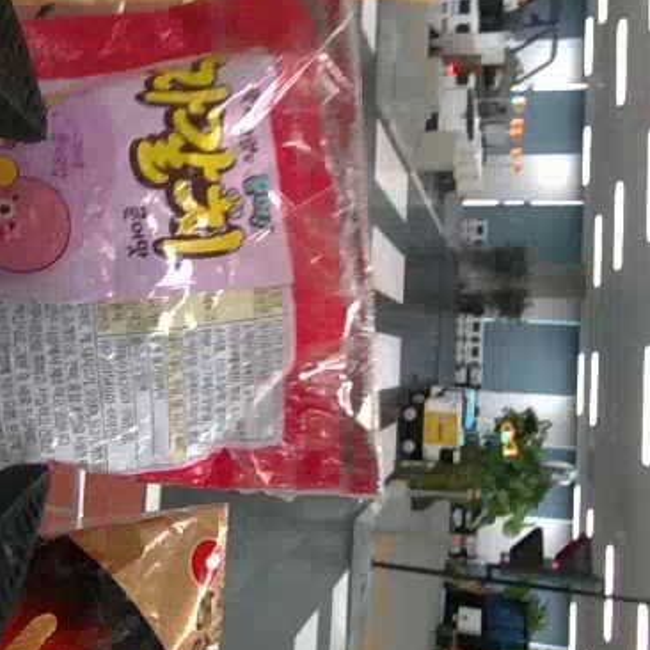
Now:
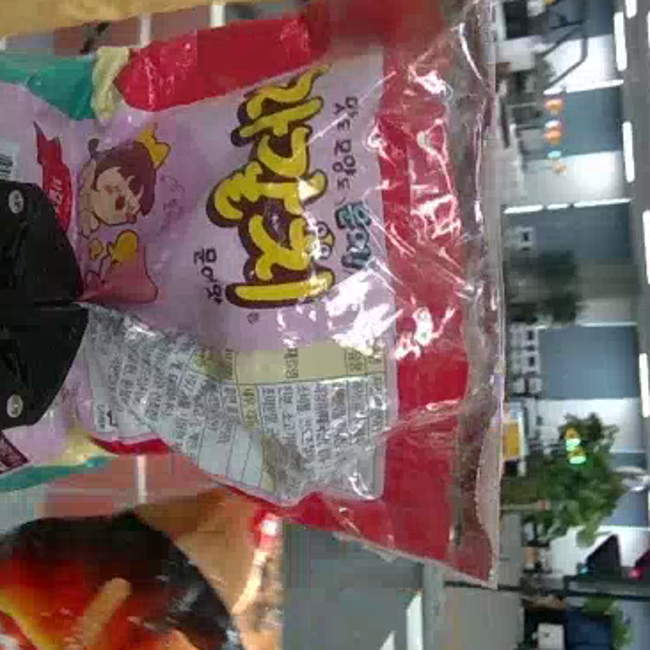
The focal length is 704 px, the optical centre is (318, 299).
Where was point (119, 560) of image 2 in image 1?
[48, 591]
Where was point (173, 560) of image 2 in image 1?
[107, 594]
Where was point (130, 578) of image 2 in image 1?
[59, 613]
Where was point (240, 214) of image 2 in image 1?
moved
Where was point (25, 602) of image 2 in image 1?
out of view
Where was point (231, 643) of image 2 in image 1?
out of view
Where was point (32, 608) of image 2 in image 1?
out of view
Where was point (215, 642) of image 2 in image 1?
out of view
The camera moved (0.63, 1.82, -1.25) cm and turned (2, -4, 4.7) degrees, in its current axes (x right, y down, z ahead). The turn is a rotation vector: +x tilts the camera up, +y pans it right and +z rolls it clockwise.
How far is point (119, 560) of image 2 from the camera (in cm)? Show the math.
Match in image 1: (48, 591)
Lens distortion: small
Without the rotation = (48, 591) rotated by (-2, 4, -4.7) degrees = (125, 632)
Parallax in y = 632 - 560 = 72 px
Pixels from centre = 632 - 299 = 333 px
Depth = (focal length * move down - pixels from centre * move ahead) / parallax = (704 * 1.82 - 333 * (-1.25)) / 72 = (1281.28 - (-416.25)) / 72 = 1697.53 / 72 = 23.6 cm
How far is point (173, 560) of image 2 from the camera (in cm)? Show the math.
Match in image 1: (107, 594)
Lens distortion: small
Without the rotation = (107, 594) rotated by (-2, 4, -4.7) degrees = (182, 632)
Parallax in y = 632 - 560 = 72 px
Pixels from centre = 632 - 299 = 333 px
Depth = (focal length * move down - pixels from centre * move ahead) / parallax = (704 * 1.82 - 333 * (-1.25)) / 72 = (1281.28 - (-416.25)) / 72 = 1697.53 / 72 = 23.6 cm
